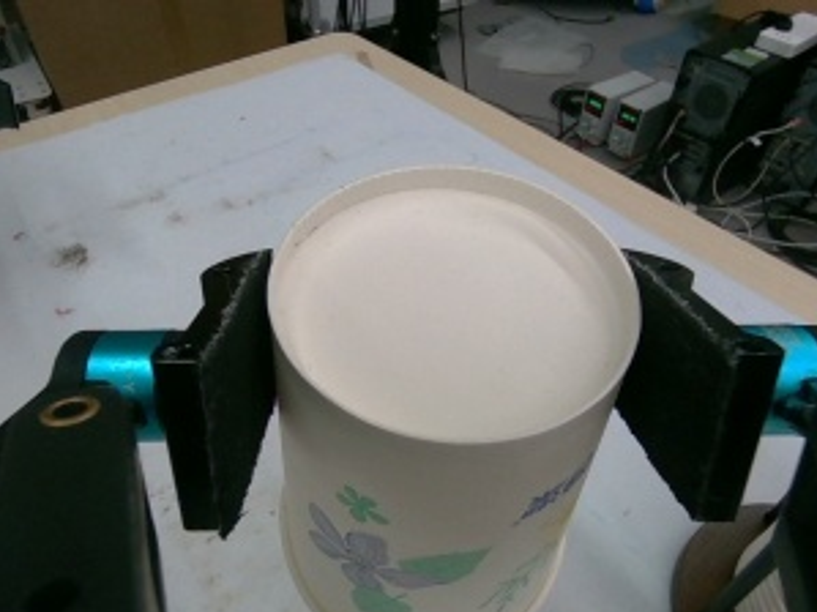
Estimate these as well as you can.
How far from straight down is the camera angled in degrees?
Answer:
45
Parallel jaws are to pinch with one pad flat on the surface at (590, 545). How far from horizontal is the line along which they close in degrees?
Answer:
90
